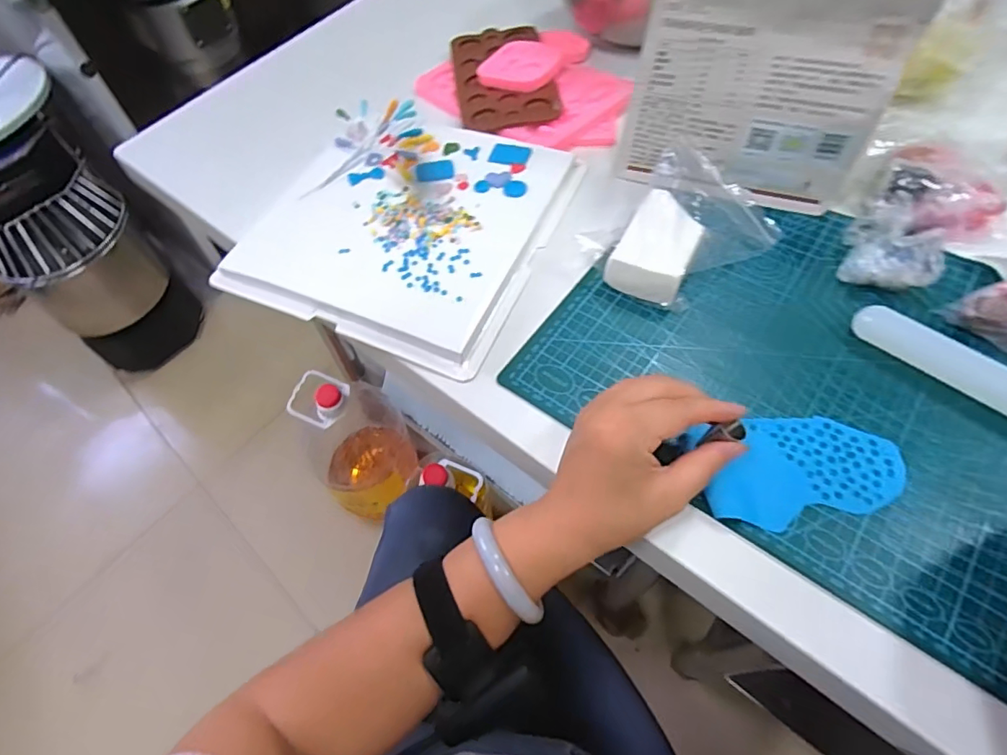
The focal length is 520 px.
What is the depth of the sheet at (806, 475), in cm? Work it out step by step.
Opposite edges: (705, 488), (906, 484)
True size ≈ 12.7 cm
Size in pixels = √((906 - 705)² + (488 - 484)²) = 201 px
Depth = focal length · true size / size in pixels = 520 · 12.7 / 201 = 32.9 cm
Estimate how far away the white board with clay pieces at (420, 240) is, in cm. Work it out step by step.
Opposite edges: (246, 233), (501, 330)
True size ≈ 25.7 cm
Size in pixels = √((501 - 246)² + (330 - 233)²) = 273 px
Depth = focal length · true size / size in pixels = 520 · 25.7 / 273 = 49.0 cm
